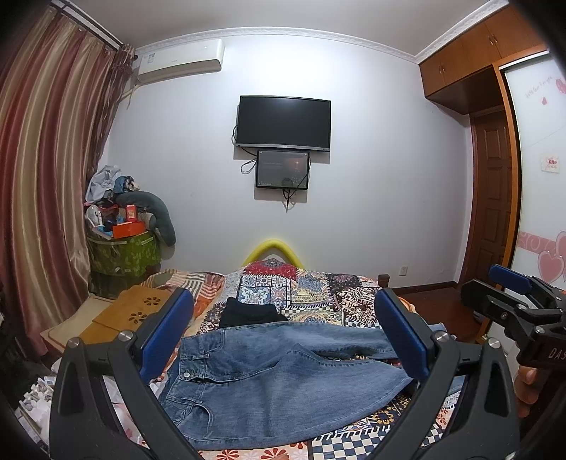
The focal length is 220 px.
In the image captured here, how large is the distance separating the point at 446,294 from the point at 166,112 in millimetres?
3351

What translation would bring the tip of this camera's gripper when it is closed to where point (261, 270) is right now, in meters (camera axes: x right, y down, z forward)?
(-0.104, 0.158, 0.850)

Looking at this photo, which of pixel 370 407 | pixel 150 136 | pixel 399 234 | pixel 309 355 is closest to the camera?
pixel 370 407

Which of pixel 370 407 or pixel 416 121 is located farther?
pixel 416 121

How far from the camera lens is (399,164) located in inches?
67.25

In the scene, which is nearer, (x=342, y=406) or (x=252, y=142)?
(x=342, y=406)

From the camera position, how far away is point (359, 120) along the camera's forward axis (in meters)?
1.62

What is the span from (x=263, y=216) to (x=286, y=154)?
0.52m

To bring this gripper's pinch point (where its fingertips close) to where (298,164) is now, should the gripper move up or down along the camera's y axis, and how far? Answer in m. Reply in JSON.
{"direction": "up", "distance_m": 0.525}

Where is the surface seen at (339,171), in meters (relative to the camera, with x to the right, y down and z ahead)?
(0.451, -0.468, 1.695)

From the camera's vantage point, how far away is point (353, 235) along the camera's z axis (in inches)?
70.92

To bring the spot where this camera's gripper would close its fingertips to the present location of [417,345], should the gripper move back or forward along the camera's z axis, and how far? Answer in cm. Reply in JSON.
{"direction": "back", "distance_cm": 6.3}

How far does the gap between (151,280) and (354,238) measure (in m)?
1.57

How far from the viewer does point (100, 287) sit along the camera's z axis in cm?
133.9

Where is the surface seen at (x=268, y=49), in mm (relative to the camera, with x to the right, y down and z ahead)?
(-142, -1618, 1461)

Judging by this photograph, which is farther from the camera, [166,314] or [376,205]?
[376,205]

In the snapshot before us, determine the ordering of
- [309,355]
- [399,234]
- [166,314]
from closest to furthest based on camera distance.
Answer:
[166,314], [309,355], [399,234]

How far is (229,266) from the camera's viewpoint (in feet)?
5.86

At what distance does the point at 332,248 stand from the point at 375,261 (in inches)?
17.96

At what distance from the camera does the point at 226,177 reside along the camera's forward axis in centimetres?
166.0

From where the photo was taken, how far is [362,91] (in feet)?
5.17

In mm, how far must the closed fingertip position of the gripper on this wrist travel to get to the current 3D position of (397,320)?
70

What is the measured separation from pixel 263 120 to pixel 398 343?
171.9 cm

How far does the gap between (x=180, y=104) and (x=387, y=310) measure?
205.2 centimetres

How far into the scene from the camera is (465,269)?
5.859 ft

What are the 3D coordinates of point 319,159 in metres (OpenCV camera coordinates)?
(0.285, -0.556, 1.669)

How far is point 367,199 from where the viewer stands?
5.734 ft
